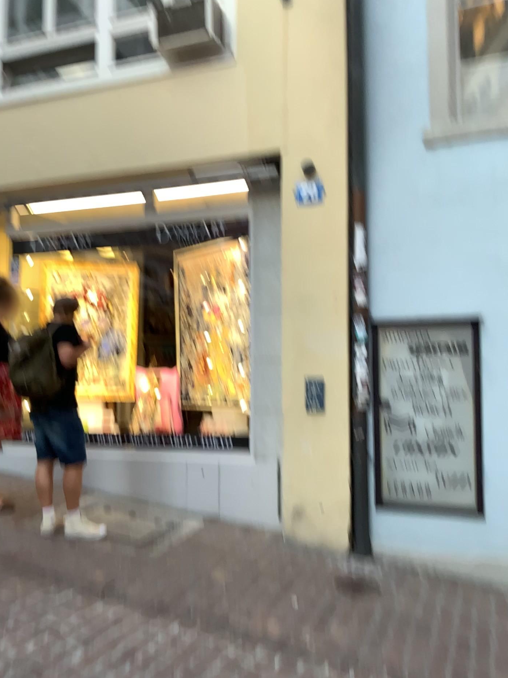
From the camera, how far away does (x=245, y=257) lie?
478cm

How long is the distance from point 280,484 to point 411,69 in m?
3.26

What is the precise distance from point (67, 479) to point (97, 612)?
125 centimetres

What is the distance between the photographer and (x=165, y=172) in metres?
4.77

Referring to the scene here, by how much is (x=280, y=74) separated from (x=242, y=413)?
2.71 meters

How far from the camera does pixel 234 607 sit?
3.38 m

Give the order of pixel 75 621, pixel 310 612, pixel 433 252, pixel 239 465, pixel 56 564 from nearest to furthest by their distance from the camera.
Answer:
1. pixel 75 621
2. pixel 310 612
3. pixel 56 564
4. pixel 433 252
5. pixel 239 465

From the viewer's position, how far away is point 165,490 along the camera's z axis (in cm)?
487

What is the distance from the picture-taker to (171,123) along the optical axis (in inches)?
187

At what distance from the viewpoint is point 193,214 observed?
4886 mm

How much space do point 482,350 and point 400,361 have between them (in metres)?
0.55

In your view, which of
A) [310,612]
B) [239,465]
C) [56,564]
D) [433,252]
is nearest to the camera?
[310,612]

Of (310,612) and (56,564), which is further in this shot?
(56,564)

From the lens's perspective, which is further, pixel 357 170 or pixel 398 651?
pixel 357 170

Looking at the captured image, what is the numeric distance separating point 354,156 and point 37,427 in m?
3.00

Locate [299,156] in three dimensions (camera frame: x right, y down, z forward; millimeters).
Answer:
(349, -1389, 4432)

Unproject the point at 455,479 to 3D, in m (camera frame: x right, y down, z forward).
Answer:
(1.37, 0.95, 3.97)

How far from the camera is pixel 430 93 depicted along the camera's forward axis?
421 centimetres

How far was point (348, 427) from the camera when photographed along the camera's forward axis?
4.17 m

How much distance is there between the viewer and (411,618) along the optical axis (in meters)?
3.49

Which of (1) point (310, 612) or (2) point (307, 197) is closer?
(1) point (310, 612)

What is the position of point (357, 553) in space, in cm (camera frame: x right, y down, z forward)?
(73, 151, 413)

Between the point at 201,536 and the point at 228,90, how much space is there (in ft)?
11.5
